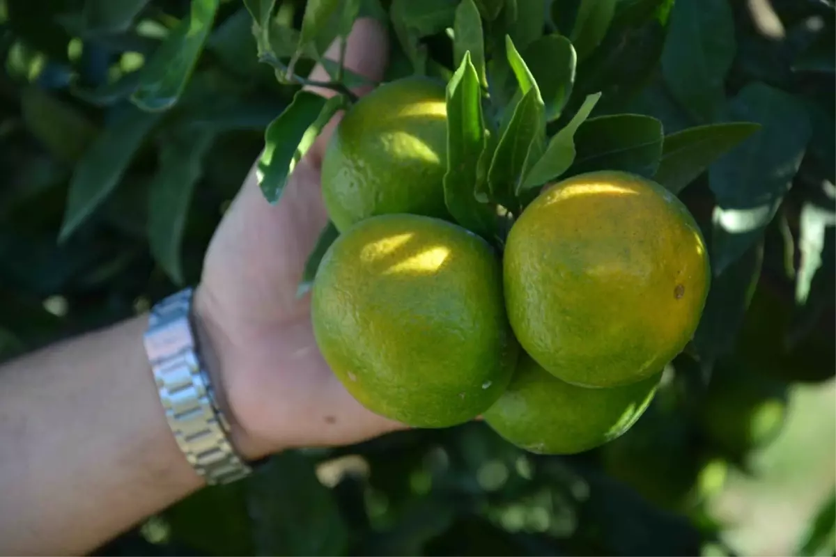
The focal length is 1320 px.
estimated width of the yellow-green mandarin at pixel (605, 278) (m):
0.07
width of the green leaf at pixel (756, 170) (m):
0.03
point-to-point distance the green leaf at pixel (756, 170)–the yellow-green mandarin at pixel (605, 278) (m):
0.12
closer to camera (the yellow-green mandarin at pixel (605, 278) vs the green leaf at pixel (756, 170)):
yellow-green mandarin
